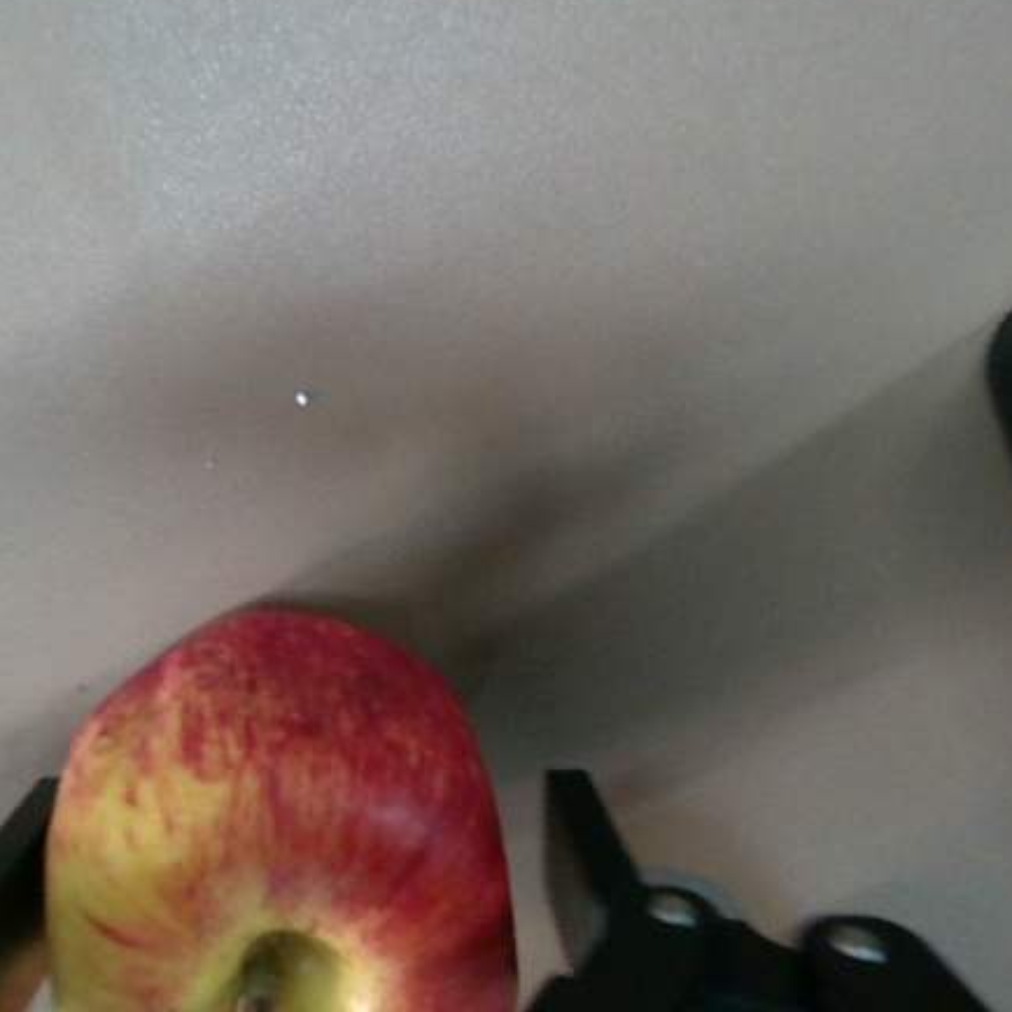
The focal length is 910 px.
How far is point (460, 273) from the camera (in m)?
0.154
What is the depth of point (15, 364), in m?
0.154
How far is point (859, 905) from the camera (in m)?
0.188
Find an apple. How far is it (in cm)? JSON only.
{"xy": [278, 838], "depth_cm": 11.0}
